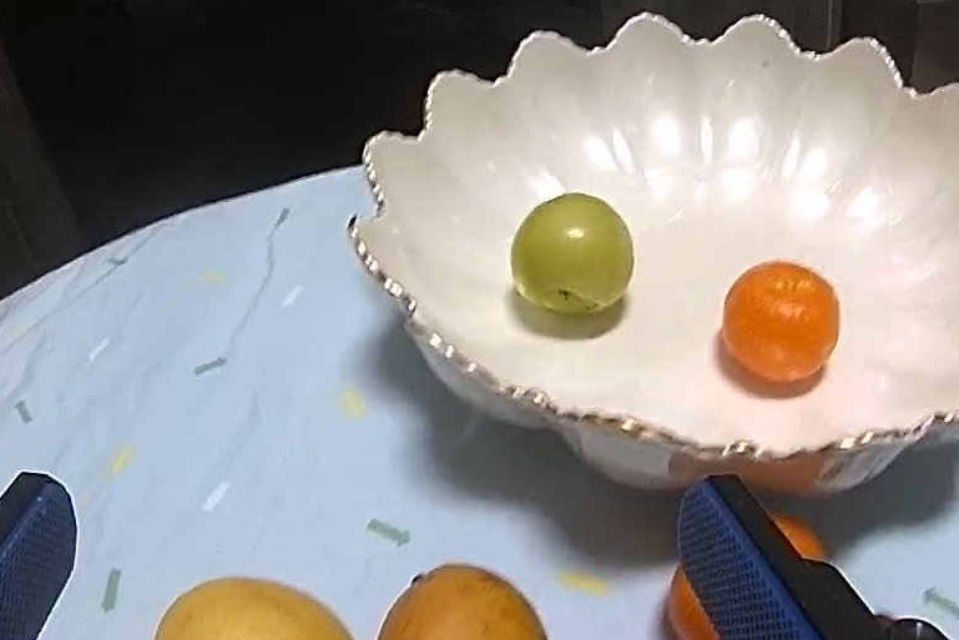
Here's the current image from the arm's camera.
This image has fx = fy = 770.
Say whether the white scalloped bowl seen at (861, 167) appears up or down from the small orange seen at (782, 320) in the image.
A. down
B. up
B
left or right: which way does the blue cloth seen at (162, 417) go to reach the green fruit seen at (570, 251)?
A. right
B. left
A
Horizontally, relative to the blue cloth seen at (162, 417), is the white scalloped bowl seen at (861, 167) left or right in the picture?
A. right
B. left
A
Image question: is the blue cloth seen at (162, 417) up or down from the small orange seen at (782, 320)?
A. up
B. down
B
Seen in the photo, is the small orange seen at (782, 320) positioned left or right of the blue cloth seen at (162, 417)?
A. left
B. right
B
